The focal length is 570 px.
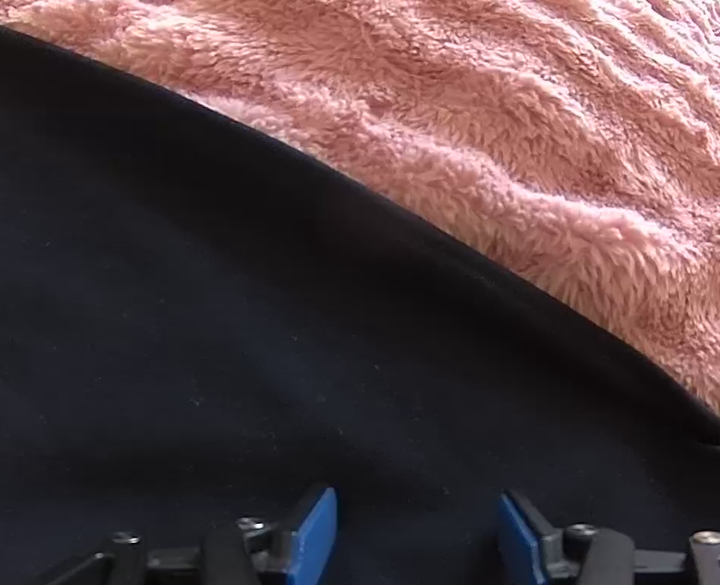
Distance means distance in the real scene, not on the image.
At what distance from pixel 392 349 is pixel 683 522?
10.7cm

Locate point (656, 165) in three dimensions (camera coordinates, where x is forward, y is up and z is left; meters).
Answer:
(0.254, 0.067, -0.145)

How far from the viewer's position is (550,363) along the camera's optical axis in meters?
0.176

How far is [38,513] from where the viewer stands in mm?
116

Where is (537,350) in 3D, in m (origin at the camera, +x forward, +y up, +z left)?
(0.173, -0.018, -0.055)

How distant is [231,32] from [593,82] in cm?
18.1

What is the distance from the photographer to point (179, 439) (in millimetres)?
136

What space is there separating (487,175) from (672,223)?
0.096 m

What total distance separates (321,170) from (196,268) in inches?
1.88

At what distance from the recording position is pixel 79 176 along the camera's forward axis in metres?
0.175

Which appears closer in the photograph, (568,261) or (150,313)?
(150,313)

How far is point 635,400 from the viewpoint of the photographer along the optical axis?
18.3 centimetres

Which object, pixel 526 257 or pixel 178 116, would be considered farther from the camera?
pixel 526 257

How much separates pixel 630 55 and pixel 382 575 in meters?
0.324

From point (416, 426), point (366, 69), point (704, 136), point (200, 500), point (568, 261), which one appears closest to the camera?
point (200, 500)

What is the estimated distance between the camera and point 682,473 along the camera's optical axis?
161 millimetres

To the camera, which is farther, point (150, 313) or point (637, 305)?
point (637, 305)

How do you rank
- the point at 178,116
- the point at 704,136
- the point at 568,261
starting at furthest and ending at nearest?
the point at 704,136 → the point at 568,261 → the point at 178,116

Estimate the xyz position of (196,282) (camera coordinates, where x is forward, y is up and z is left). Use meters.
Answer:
(0.163, 0.004, 0.048)

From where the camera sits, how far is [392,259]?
172mm

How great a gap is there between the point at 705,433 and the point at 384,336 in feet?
0.396

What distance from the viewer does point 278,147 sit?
0.579 feet

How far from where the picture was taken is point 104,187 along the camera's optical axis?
6.87 inches
